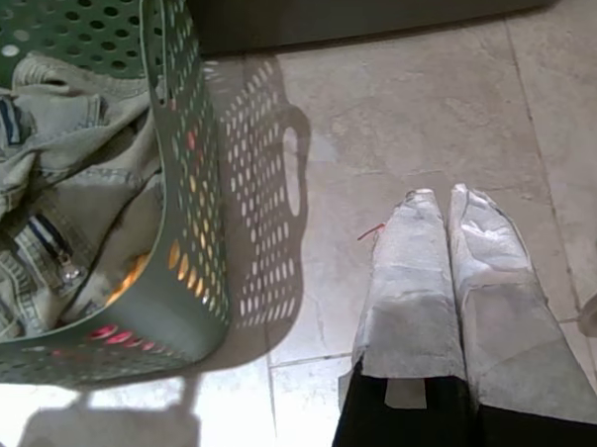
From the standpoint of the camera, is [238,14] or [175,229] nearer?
[175,229]

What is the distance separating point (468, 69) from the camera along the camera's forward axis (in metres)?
0.759

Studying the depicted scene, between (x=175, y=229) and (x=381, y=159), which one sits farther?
(x=381, y=159)

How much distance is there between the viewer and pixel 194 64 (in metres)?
0.592

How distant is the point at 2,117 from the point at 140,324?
30.1cm

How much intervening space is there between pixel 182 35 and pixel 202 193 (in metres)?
0.130

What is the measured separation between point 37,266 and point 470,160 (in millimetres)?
455

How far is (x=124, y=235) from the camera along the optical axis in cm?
61.8

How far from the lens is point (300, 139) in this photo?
2.469ft

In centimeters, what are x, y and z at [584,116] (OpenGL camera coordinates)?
(33.9, 12.8, -71.7)

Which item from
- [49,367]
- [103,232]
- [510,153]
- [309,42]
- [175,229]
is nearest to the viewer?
[175,229]

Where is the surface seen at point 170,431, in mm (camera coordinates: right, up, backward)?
(-123, -206, -648)

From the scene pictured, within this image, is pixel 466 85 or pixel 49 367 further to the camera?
pixel 466 85

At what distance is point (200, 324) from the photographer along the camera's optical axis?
54.4 cm

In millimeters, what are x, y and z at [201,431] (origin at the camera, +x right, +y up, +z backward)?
(-93, -206, -644)

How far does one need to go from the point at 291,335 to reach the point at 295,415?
81 mm

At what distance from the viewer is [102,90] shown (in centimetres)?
71.3

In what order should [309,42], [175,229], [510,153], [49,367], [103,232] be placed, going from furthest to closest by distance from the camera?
[309,42], [510,153], [103,232], [49,367], [175,229]

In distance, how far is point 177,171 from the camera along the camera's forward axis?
456mm

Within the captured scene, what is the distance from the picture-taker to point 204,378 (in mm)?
664

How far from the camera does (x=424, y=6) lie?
2.397ft

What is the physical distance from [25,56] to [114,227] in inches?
8.71

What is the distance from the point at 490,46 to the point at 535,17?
0.074 meters
